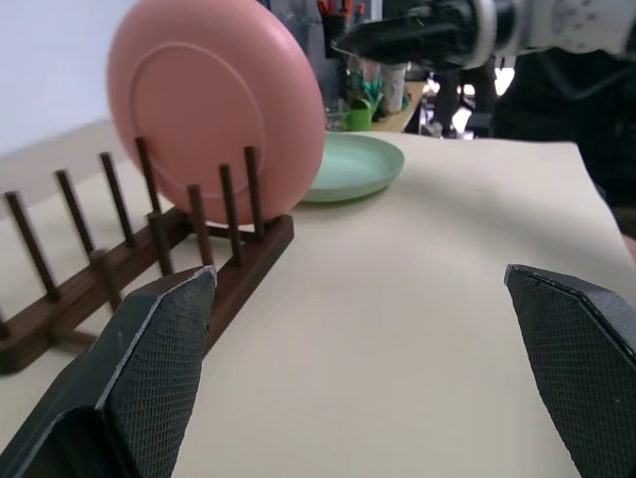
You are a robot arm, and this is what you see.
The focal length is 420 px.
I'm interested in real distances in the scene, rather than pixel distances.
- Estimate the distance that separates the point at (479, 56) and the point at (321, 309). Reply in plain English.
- Measured in 3D, the distance from the point at (479, 56) to the point at (321, 309) is 26.0 cm.
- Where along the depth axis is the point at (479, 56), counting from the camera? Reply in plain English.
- The distance between the lens and the point at (479, 56) is 36.5 cm.
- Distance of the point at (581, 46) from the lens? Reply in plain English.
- Looking through the camera, the point at (581, 46) is about 34.9 cm away.
